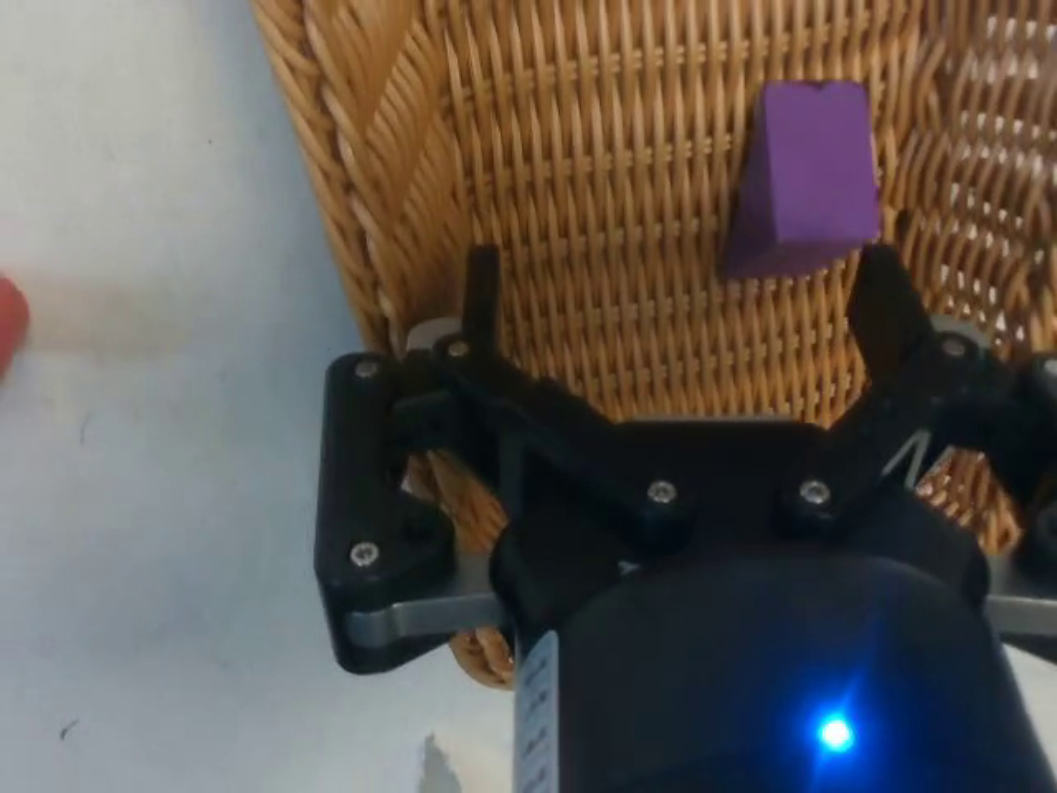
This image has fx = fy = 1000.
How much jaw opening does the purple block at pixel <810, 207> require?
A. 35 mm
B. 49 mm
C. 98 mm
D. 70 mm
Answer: A
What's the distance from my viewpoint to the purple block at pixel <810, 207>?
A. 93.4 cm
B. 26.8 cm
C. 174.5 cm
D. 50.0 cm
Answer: B
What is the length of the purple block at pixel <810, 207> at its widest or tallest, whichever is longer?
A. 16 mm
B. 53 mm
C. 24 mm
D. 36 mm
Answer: B
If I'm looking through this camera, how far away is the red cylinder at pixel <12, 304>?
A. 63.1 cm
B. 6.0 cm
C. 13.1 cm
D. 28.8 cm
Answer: D
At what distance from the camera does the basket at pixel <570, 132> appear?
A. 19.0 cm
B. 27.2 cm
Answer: B
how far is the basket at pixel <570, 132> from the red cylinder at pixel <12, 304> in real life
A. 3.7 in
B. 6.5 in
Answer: B
